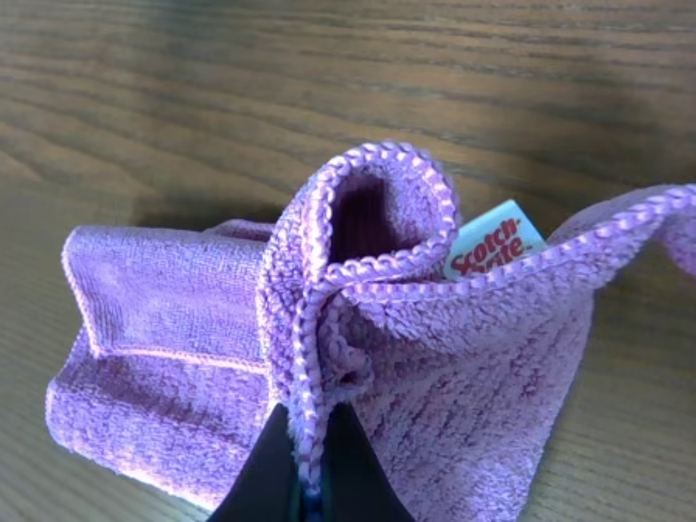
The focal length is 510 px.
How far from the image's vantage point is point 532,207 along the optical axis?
0.182 m

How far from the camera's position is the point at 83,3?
26.7 cm

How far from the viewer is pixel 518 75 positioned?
190 mm

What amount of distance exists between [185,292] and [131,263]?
0.023 m

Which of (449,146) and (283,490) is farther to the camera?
(449,146)

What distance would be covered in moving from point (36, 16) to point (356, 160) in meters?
0.292

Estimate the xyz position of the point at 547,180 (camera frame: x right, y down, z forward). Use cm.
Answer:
(6.9, -2.8, 18.2)

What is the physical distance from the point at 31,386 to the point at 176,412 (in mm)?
109

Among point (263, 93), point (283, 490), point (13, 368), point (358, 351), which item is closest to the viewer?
point (283, 490)

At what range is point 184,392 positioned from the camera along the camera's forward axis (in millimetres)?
188

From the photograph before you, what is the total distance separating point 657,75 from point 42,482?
0.307 metres

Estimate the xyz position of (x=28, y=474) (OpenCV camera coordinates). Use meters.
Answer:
(-0.156, 0.105, 0.234)

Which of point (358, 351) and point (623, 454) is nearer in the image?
point (358, 351)

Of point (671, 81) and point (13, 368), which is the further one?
point (13, 368)

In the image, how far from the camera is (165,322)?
0.623 ft

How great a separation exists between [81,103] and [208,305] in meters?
0.154

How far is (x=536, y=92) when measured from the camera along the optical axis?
0.613ft

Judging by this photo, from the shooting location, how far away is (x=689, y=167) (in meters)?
0.169

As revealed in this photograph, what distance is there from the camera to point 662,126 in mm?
173

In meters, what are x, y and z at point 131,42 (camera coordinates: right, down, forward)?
(-0.113, -0.114, 0.252)

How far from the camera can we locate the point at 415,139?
19.8cm

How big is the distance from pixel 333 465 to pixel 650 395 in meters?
0.136

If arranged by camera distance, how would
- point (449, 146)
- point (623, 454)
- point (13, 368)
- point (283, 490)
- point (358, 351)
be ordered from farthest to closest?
1. point (13, 368)
2. point (449, 146)
3. point (623, 454)
4. point (358, 351)
5. point (283, 490)
